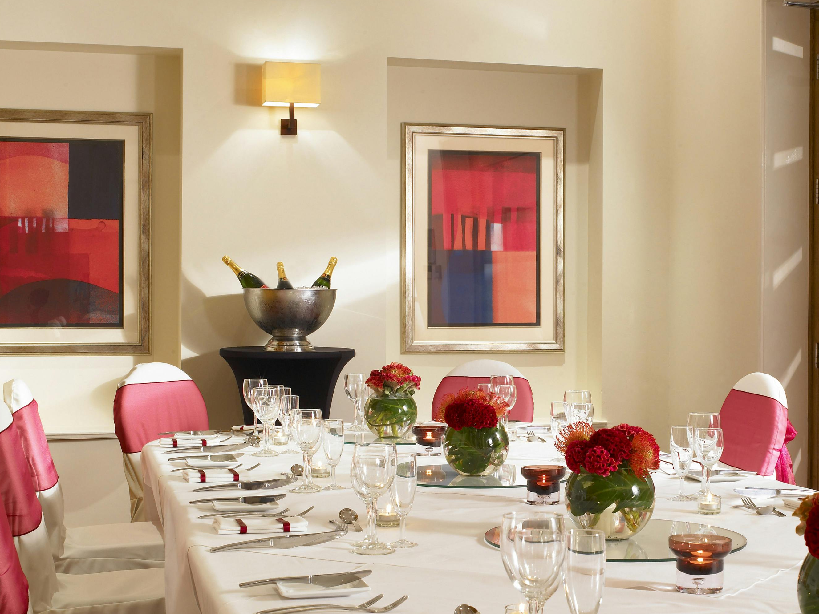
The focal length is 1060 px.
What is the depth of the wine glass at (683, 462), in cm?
226.2
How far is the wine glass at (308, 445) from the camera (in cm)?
241.8
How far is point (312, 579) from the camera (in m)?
1.64
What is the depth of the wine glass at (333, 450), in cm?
240.4
